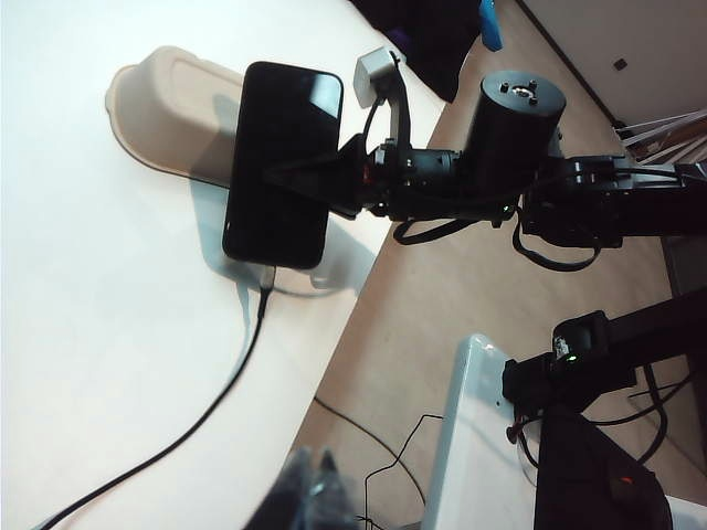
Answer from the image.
What is the distance between the camera and the phone seen at (x=283, y=158)?

Roughly 16.3 in.

Is distance camera to the spot at pixel (x=151, y=56) smaller than 30 in? Yes or no?

Yes.

What's the distance to the spot at pixel (x=316, y=233) from the camera position?

17.0 in from the camera.

From the spot at pixel (x=23, y=445), how far is the phone seen at (x=283, y=158)?

About 10.4 in, straight-line.

Would the spot at pixel (x=212, y=297) be farther from the viewpoint than the spot at pixel (x=630, y=430)? Yes or no?

No.

Measure how much further back the spot at pixel (x=151, y=28) is relative to the spot at pixel (x=23, y=445).

Roughly 8.3 in.

